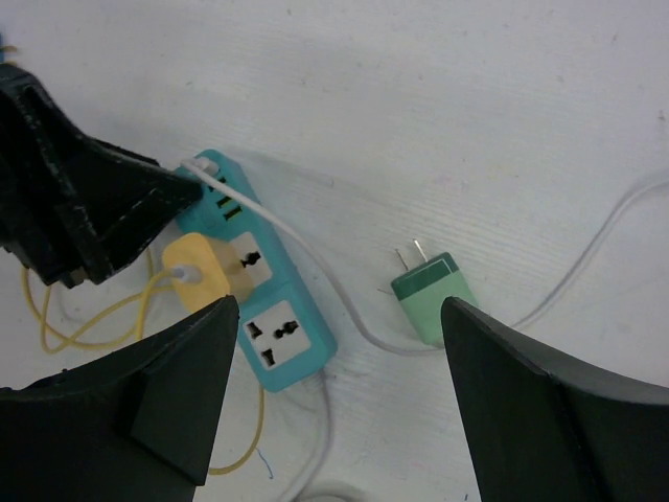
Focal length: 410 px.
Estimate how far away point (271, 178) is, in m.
0.29
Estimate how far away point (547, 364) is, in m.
0.09
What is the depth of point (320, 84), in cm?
28.6
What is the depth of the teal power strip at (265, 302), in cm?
26.0
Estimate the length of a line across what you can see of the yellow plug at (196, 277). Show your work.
Physical size ≈ 4.1 cm
Endpoints: (174, 288), (237, 257)
Size in the image = √((237 - 174)² + (288 - 257)²) = 70 px
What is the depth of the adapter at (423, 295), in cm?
23.9
